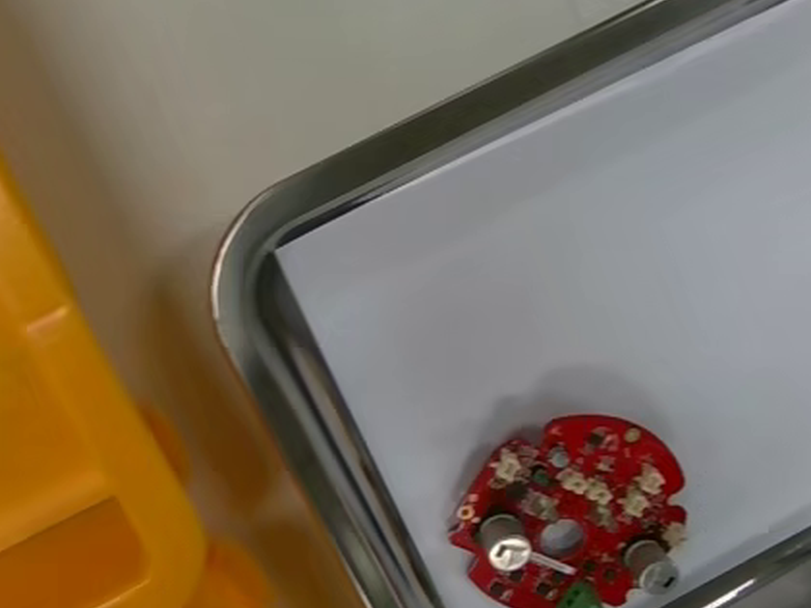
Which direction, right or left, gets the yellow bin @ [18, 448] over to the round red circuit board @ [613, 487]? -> Right.
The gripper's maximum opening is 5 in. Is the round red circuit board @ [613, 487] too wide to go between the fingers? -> No.
